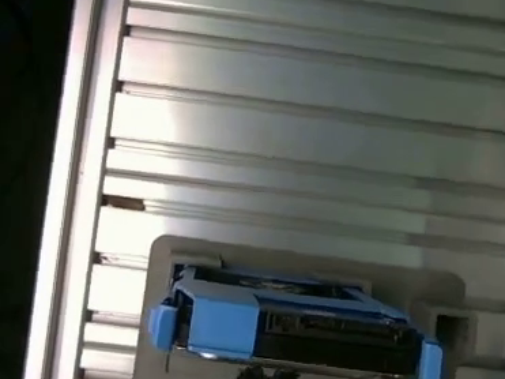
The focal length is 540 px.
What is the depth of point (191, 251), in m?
0.36
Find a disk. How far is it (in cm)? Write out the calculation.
Pixel: (291, 326)
Endpoints: (159, 304), (441, 345)
Size in pixels = √((441 − 159)² + (345 − 304)²) = 285 px
Actual size ≈ 11.1 cm
Depth = focal length × actual size / size in pixels = 540 × 11.1 / 285 = 21.0 cm
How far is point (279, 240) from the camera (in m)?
0.37
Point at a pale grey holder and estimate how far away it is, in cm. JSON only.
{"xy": [183, 258], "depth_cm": 33.3}
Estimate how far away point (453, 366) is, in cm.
36.6
